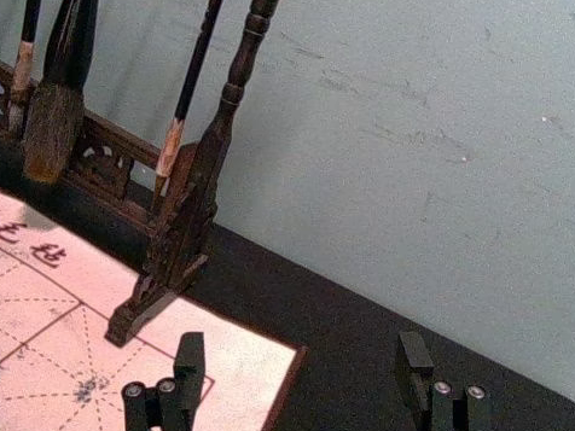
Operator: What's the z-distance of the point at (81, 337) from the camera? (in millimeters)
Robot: ~287 mm
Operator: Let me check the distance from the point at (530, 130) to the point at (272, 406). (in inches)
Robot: ~10.7 in
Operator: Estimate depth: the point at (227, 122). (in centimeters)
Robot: ~27.2 cm
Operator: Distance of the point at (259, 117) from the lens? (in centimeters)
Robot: ~41.0 cm
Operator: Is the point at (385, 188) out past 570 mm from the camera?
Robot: no
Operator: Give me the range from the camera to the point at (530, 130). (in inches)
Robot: ~14.1 in
